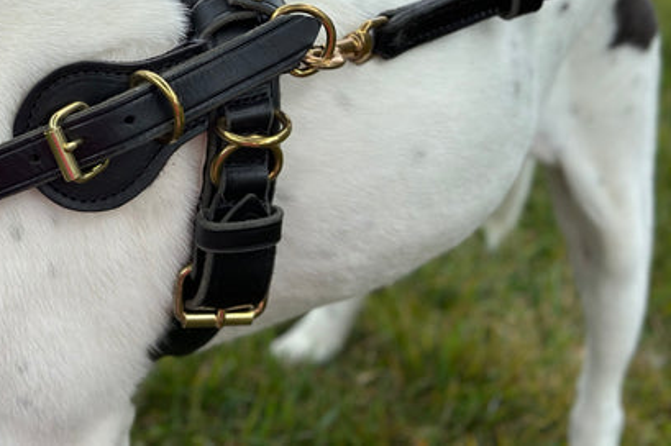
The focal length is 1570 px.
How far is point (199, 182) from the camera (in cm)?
94.3
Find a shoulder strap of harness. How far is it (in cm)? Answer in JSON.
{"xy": [241, 123], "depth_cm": 92.1}
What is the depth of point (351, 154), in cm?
99.7
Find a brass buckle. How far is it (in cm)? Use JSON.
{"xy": [212, 315], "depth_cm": 95.6}
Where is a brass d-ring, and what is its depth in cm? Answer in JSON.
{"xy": [251, 145], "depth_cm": 91.6}
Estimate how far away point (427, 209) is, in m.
1.050
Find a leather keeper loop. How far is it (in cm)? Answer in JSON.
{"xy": [238, 233], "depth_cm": 92.6}
